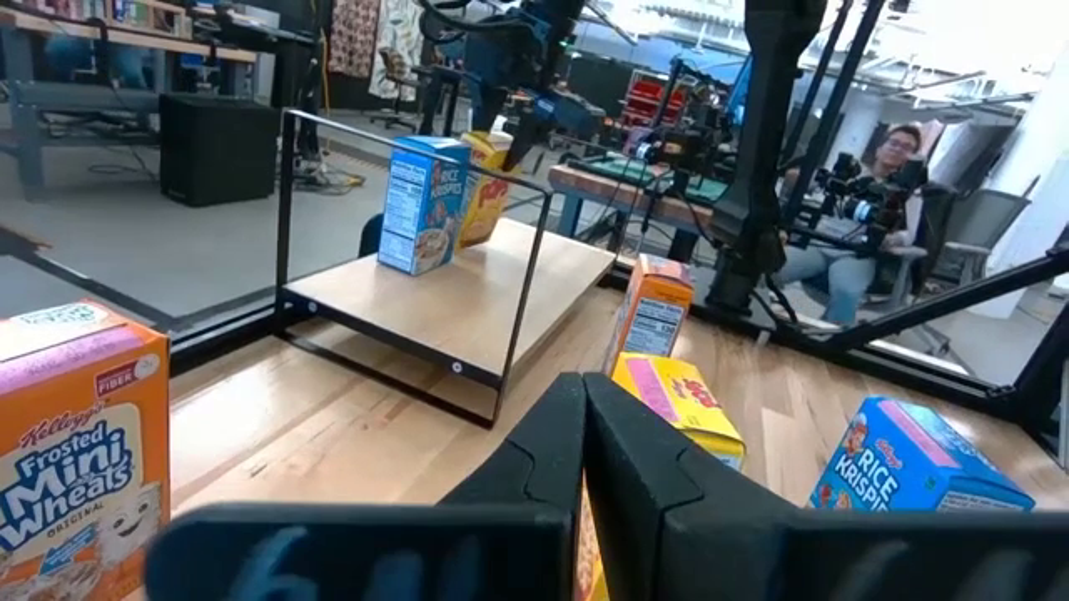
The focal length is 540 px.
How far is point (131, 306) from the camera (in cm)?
202.2
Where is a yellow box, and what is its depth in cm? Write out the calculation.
Location: (658, 378)
Opposite edges: (626, 352), (741, 439)
Apparent size = √((741 − 626)² + (439 − 352)²) = 144 px
True size ≈ 7.0 cm
Distance from the camera = focal length × true size ÷ apparent size = 540 × 7.0 ÷ 144 = 26.2 cm
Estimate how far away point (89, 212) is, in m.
2.690
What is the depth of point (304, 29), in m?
3.633
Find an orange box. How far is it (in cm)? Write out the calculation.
Location: (658, 294)
Opposite edges: (621, 310), (678, 329)
Apparent size = √((678 − 621)² + (329 − 310)²) = 60 px
True size ≈ 4.8 cm
Distance from the camera = focal length × true size ÷ apparent size = 540 × 4.8 ÷ 60 = 43.2 cm
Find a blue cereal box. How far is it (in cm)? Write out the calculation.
Location: (425, 191)
Opposite edges: (415, 275), (434, 137)
Apparent size = √((434 − 415)² + (275 − 137)²) = 139 px
True size ≈ 12.6 cm
Distance from the camera = focal length × true size ÷ apparent size = 540 × 12.6 ÷ 139 = 48.9 cm
